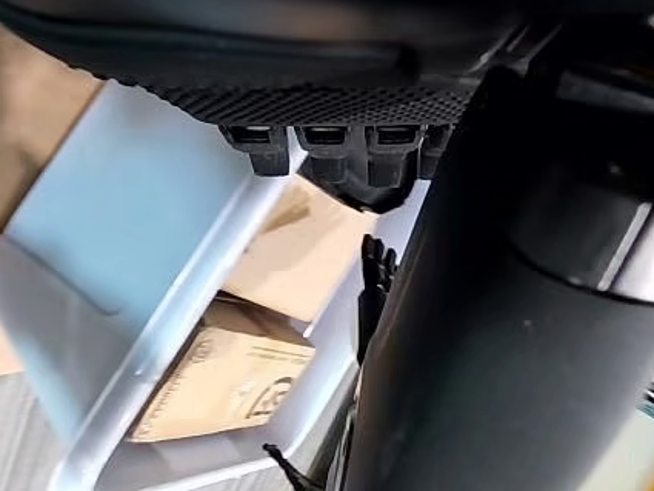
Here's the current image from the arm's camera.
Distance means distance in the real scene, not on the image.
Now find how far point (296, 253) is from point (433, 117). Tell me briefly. ~54.8 centimetres
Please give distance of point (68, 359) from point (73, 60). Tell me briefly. Close to 42.7 centimetres.
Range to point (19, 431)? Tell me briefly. Estimated at 91.7 centimetres.
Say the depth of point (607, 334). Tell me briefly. The camera is 5.2 centimetres from point (607, 334).
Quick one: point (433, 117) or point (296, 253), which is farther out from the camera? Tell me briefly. Point (296, 253) is further.
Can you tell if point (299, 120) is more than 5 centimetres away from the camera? Yes.
